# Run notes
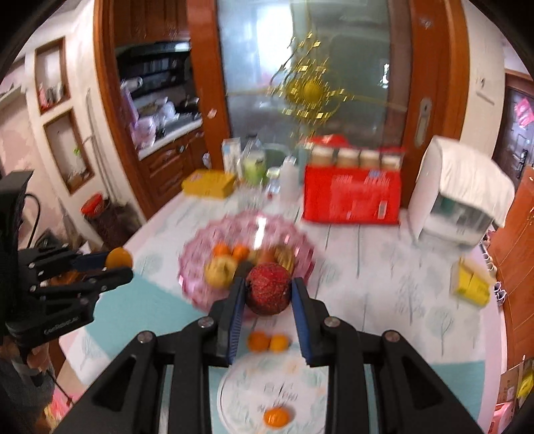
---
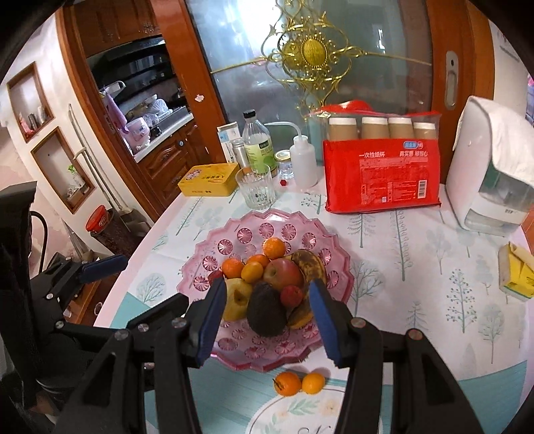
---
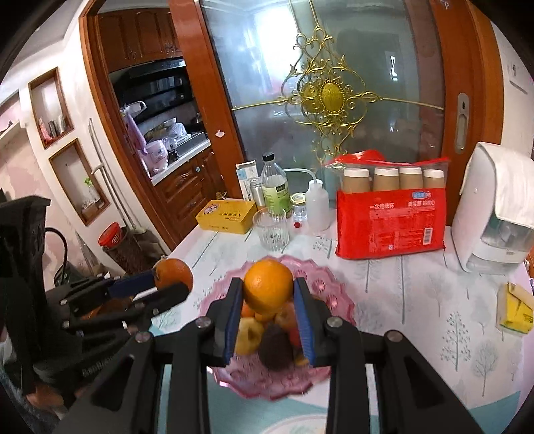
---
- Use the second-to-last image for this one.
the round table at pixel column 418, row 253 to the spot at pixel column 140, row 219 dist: 64.3 inches.
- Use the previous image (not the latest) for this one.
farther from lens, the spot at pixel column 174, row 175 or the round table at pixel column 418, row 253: The spot at pixel column 174, row 175.
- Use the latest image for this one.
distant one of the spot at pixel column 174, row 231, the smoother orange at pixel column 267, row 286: The spot at pixel column 174, row 231.
